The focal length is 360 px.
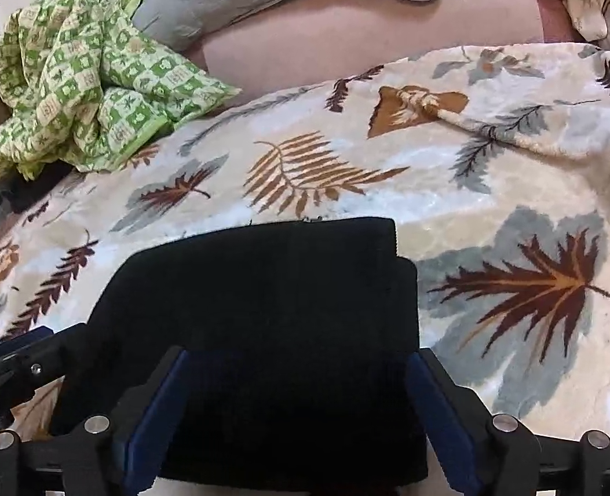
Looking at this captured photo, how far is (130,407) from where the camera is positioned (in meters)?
0.079

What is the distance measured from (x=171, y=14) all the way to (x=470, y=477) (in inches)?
28.56

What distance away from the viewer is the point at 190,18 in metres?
0.529

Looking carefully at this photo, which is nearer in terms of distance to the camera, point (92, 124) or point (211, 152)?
point (211, 152)

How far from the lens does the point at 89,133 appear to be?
0.568 meters

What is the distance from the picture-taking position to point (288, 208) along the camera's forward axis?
1.007 feet

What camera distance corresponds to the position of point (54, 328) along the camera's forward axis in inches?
11.52

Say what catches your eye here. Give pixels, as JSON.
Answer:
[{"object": "pants", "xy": [265, 351]}]

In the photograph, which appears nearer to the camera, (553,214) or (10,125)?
(553,214)

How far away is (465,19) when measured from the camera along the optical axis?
457mm

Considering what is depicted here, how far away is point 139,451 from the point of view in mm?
67

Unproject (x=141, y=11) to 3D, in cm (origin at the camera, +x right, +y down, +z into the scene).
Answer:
(-33.0, -48.5, 55.4)

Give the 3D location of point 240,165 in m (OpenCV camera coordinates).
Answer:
(-0.075, -0.096, 0.402)

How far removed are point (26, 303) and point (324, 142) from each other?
40.1 cm

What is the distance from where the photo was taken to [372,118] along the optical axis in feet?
1.265

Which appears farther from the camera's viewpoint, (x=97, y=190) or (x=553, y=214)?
(x=97, y=190)

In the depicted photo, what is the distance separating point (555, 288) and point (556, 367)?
0.051m

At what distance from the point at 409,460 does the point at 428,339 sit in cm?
6.9
